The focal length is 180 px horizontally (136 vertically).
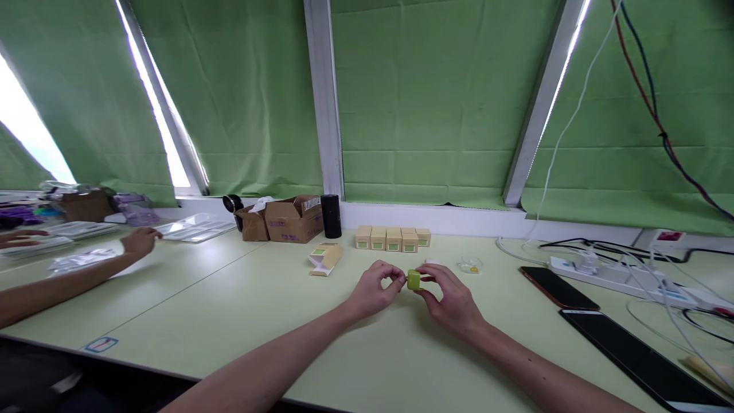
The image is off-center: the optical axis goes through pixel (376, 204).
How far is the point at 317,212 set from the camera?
744mm

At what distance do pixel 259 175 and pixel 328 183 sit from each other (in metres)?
0.385

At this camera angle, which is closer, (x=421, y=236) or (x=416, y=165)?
(x=421, y=236)

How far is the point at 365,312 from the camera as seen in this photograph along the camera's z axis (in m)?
0.296

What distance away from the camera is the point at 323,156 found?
2.542ft

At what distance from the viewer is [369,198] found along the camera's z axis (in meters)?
0.841

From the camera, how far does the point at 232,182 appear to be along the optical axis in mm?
975

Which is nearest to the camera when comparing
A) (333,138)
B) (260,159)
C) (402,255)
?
(402,255)

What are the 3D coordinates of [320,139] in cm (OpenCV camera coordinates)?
(-23.2, -35.6, 75.7)

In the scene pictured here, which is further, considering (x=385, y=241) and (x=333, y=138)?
(x=333, y=138)

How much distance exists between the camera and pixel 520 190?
2.422 ft

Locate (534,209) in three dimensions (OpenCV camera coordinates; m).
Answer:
(0.592, 0.027, 0.692)

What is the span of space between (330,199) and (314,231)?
0.622 ft

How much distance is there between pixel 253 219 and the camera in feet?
2.234

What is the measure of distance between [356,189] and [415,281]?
1.992 feet

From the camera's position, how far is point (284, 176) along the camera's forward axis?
35.02 inches

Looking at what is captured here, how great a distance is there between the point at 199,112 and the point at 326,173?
0.691 meters

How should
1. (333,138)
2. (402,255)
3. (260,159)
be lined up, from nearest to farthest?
(402,255) < (333,138) < (260,159)

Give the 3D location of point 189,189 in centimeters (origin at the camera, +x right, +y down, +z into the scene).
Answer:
(-106.4, -10.9, 103.9)

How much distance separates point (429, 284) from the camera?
14.24 inches

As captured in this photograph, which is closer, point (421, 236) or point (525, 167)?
point (421, 236)

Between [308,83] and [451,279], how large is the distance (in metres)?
0.926

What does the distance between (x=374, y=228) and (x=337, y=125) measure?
55.9 centimetres
